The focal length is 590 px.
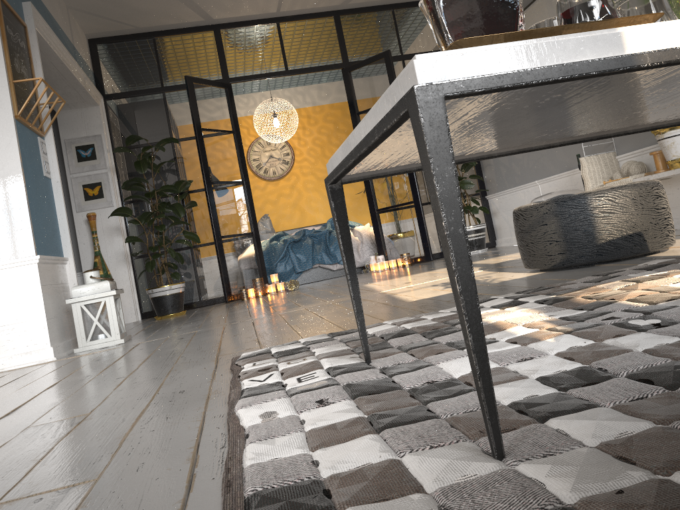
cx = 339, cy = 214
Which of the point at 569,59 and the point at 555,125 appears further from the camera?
the point at 555,125

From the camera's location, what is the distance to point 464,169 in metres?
6.48

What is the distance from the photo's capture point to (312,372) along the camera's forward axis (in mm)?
1360

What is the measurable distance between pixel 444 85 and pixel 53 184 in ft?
12.4

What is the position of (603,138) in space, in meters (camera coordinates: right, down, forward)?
(0.69, -0.20, 1.54)

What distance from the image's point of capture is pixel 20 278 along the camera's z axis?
3295mm

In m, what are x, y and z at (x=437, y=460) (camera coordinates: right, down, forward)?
(0.12, 0.30, 0.71)

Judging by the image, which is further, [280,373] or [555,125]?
[280,373]

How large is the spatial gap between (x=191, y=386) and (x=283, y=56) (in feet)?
17.7

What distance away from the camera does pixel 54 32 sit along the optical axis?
475 centimetres

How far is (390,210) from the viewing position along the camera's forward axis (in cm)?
642

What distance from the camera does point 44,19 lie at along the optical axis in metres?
4.27

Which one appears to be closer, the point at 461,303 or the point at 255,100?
the point at 461,303

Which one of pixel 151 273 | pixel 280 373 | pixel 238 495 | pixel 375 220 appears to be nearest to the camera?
pixel 238 495

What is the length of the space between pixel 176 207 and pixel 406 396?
5.03m

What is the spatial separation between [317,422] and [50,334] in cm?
286

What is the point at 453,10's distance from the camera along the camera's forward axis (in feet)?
2.72

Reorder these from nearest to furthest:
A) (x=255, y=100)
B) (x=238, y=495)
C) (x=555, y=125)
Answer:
(x=238, y=495) < (x=555, y=125) < (x=255, y=100)

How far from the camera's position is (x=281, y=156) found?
9091 mm

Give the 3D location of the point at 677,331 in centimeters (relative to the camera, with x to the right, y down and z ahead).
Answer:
(64, 22, 111)

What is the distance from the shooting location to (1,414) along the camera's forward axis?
1.79 meters

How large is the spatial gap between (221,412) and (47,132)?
10.9ft

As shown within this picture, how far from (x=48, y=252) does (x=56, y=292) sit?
25 cm
